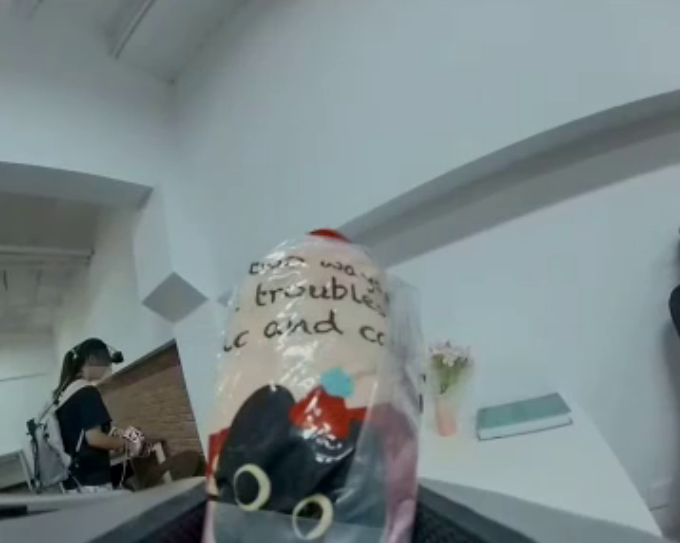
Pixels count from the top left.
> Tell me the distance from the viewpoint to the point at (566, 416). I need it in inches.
21.9 in
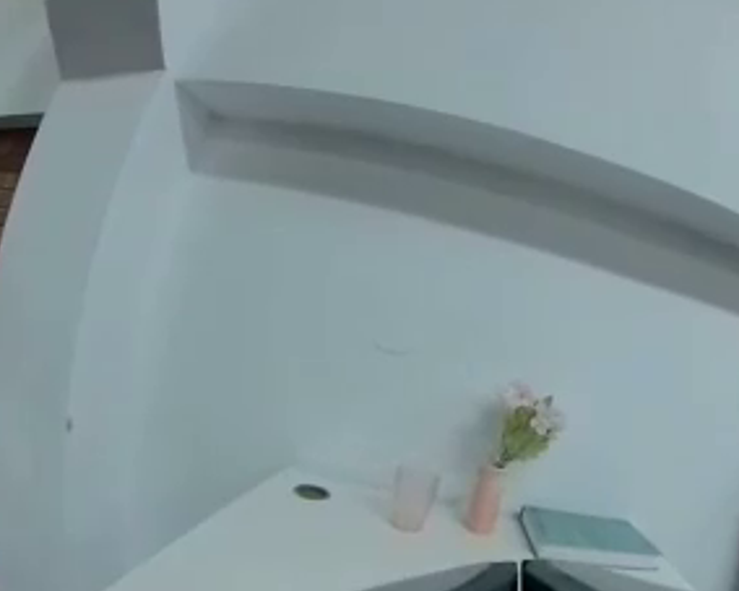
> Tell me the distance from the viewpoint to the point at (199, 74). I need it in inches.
33.1 in
